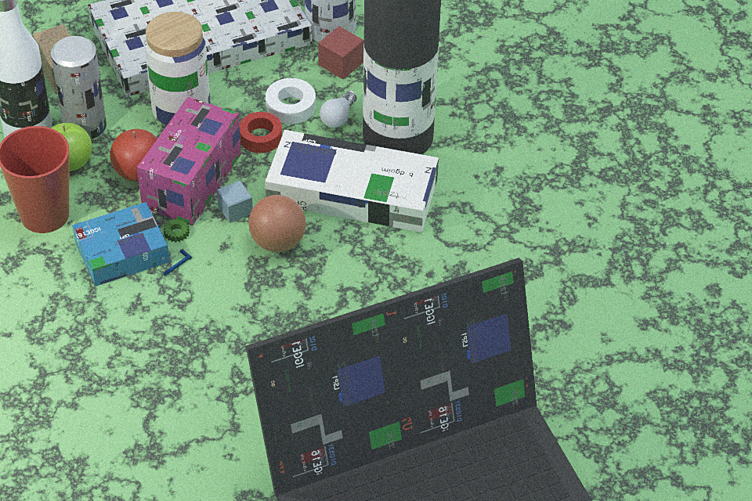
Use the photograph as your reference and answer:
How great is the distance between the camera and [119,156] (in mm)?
2150

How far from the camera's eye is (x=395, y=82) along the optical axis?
2.116 m

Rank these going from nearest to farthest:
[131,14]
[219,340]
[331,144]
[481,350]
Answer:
[481,350] → [219,340] → [331,144] → [131,14]

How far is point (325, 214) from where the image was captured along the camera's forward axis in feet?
7.079

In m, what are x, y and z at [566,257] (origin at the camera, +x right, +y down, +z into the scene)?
(0.223, 0.009, 2.121)

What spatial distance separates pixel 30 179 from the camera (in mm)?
2045

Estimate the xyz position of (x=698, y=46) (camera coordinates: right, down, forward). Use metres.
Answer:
(0.420, -0.266, 2.358)

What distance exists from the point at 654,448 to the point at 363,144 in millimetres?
518

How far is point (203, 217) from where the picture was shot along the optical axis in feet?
7.065

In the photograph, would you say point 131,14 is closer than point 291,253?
No

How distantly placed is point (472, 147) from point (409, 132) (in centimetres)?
9.6

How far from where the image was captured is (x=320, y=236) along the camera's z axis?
7.009 feet

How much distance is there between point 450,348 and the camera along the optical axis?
1.890 metres

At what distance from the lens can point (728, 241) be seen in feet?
7.024

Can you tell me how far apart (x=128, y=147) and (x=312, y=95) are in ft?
0.834

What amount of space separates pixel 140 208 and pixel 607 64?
64.2cm

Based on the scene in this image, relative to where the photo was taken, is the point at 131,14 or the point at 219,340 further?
the point at 131,14

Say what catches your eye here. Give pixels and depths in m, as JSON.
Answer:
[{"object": "gear", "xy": [177, 234], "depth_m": 2.124}]
